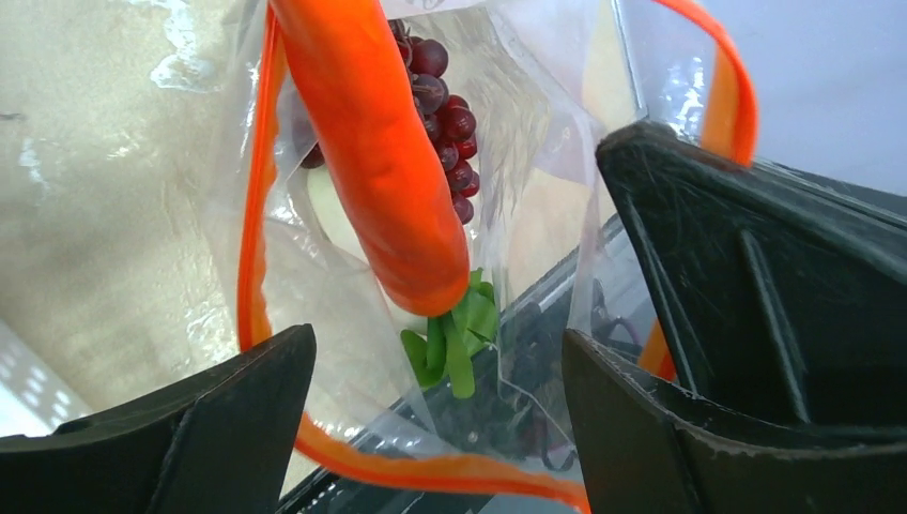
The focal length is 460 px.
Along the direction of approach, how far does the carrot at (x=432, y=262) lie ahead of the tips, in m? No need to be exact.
Roughly 0.04 m ahead of the tips.

